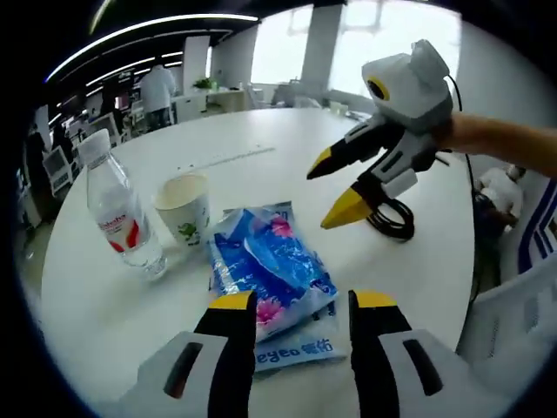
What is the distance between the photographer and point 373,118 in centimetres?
17.6

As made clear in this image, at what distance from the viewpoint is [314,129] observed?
718 mm

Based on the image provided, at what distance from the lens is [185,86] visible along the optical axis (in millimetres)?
3441

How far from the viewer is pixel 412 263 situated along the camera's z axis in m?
0.238

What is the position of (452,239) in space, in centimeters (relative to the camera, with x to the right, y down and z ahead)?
(34.1, 5.3, 29.3)

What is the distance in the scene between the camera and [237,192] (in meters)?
0.321

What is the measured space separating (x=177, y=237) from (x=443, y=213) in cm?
54.6

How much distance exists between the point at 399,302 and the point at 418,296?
1.39 inches

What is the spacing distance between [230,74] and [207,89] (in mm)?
2297

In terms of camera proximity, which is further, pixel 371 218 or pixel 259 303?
pixel 371 218

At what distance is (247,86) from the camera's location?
3.659 feet

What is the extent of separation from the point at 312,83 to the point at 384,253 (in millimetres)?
2555

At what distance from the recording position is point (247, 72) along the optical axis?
11.120ft

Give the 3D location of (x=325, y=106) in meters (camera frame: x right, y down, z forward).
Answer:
(0.372, -1.364, 2.028)

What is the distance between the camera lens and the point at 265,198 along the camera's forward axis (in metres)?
0.316

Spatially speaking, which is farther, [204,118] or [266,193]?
[204,118]

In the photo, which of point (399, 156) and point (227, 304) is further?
point (399, 156)

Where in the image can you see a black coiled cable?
[394,218]
